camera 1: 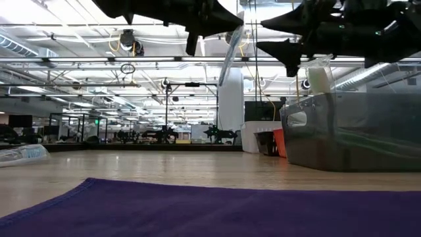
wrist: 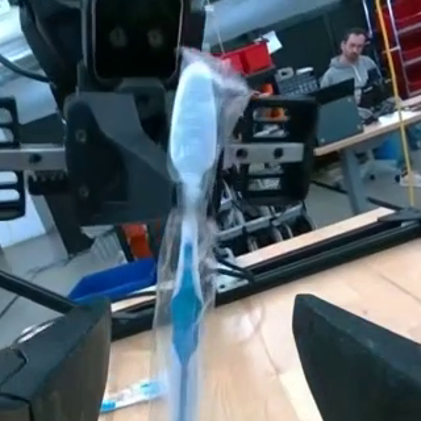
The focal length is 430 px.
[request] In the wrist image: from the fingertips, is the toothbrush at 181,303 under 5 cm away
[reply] Yep
